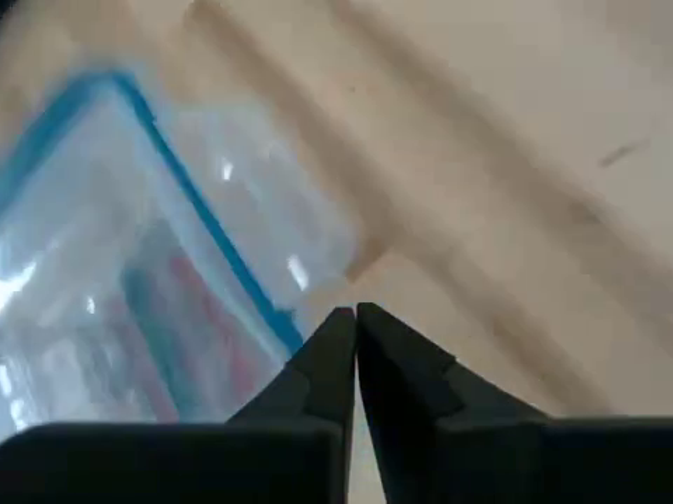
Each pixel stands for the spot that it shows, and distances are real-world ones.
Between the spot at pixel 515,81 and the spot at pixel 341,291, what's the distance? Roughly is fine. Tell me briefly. Roughly 0.11 m in a straight line.
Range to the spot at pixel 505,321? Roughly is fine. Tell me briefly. 0.17 m or so.
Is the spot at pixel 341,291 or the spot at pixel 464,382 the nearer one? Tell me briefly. The spot at pixel 464,382 is in front.
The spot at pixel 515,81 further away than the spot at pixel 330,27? no
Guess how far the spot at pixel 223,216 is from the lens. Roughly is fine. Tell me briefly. Estimated at 0.22 m.
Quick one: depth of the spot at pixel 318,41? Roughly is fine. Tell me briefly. Maybe 0.21 m.
